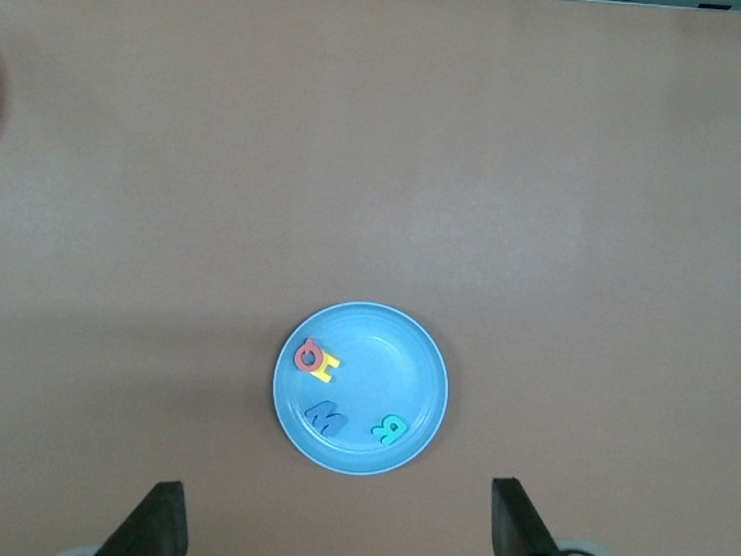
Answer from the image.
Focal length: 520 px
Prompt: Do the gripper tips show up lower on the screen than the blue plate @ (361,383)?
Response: Yes.

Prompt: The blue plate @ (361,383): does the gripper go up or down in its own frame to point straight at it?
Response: Down.

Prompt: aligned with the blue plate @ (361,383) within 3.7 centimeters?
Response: No.

